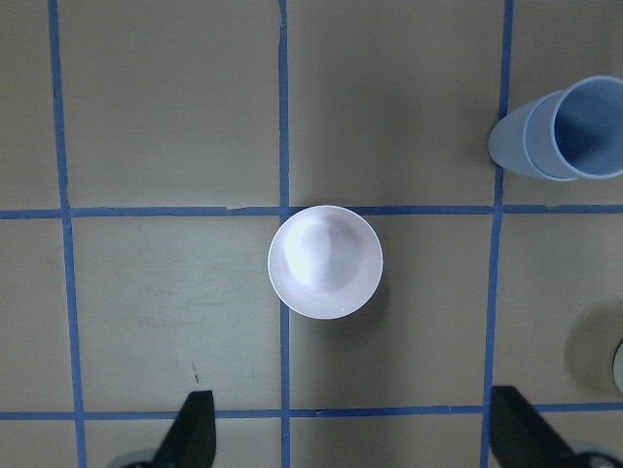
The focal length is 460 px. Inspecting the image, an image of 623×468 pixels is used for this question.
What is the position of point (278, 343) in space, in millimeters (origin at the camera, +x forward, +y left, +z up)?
(530, 47, -129)

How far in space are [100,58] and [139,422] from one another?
0.41 metres

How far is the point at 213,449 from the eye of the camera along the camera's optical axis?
0.14 meters

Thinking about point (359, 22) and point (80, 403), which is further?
point (80, 403)

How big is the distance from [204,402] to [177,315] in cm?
41.1

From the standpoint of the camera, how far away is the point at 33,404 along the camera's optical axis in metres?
0.54

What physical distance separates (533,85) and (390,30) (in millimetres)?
166

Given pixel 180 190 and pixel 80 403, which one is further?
pixel 80 403

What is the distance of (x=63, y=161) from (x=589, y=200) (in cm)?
58.3

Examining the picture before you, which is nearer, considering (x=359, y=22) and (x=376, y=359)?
(x=359, y=22)

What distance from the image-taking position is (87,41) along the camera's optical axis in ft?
1.54

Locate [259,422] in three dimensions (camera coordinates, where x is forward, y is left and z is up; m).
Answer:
(0.543, 0.072, -0.227)

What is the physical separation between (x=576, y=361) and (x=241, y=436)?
0.41 metres

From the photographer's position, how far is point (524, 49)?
0.48 m

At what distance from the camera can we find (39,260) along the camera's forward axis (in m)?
0.51

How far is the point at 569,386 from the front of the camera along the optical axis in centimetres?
54.8

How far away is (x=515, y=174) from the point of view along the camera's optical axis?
50.7cm

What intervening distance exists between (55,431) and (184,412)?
528mm

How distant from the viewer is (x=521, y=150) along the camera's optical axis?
41.2 centimetres

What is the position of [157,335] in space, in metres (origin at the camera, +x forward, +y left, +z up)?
(0.526, 0.187, -0.119)

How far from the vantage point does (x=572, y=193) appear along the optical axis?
1.679 feet
